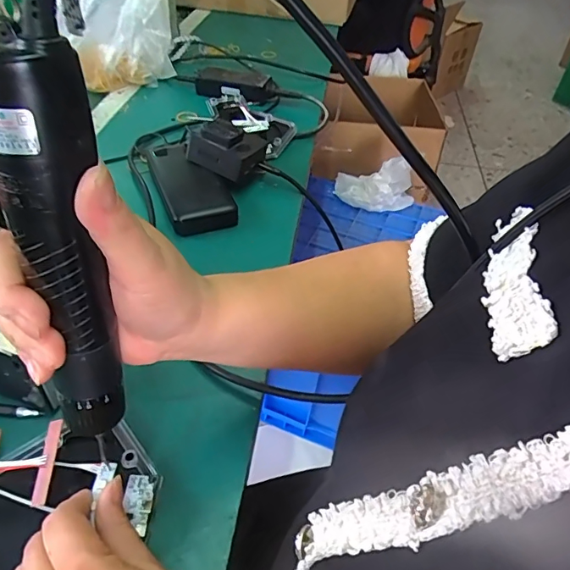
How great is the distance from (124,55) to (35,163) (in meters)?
0.681

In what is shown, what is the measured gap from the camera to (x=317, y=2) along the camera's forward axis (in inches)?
42.84

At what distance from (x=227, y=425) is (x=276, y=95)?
0.570 meters

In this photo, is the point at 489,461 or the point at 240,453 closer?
the point at 489,461

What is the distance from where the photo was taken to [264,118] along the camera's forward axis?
693 mm

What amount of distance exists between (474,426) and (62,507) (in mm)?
224

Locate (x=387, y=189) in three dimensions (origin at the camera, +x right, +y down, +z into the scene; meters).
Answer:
(0.251, -0.236, 1.176)

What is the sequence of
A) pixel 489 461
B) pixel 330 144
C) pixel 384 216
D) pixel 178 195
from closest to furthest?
pixel 489 461
pixel 178 195
pixel 384 216
pixel 330 144

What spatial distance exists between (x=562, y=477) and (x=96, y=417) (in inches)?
8.56

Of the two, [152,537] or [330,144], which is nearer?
[152,537]

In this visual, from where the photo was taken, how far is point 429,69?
1975 mm

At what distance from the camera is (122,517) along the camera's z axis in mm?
287

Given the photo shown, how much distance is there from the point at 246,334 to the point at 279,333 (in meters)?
0.025

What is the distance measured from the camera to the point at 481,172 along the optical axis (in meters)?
2.123

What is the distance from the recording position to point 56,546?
0.811 ft

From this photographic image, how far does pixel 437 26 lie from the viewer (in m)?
1.988

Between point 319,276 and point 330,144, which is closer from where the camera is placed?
point 319,276

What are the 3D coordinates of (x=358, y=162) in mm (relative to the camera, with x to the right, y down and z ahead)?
(238, -399, 1546)

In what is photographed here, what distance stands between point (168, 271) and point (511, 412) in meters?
0.159

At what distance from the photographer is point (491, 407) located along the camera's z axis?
0.187m

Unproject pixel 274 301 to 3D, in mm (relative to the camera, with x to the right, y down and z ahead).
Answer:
(-6, 9, 293)

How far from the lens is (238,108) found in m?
0.706

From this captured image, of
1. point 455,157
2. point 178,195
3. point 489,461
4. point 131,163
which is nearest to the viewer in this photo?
point 489,461
